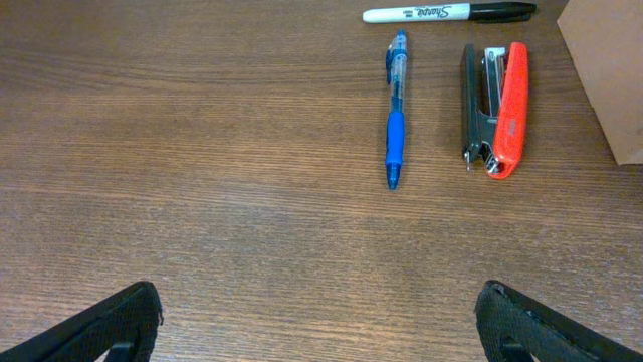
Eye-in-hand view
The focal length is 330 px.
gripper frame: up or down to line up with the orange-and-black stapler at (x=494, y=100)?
up
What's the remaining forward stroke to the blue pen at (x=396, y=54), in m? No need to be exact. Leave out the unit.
0.20
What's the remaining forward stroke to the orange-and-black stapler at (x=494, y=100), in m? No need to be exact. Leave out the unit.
0.14
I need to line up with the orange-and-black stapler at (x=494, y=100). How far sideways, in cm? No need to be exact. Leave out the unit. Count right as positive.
11
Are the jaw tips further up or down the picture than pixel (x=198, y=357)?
up
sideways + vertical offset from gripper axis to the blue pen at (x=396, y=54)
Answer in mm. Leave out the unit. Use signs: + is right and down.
[57, -50]
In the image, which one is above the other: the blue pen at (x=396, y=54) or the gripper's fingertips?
the blue pen at (x=396, y=54)
